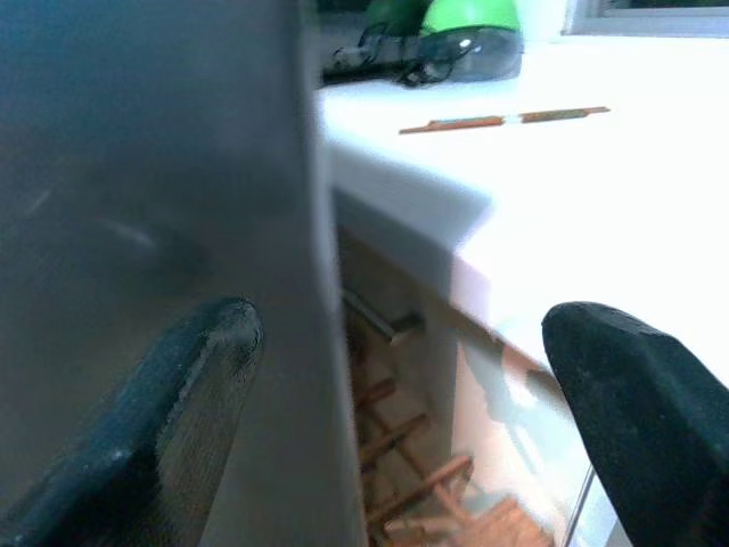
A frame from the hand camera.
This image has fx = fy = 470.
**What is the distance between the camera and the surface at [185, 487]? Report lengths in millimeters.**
66

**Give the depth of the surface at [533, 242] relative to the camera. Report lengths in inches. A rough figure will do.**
10

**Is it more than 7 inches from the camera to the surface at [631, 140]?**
Yes

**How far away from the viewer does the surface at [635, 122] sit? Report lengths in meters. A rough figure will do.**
0.43

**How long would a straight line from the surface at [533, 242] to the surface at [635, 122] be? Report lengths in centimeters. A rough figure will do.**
26

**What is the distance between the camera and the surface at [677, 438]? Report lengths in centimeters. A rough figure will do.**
6

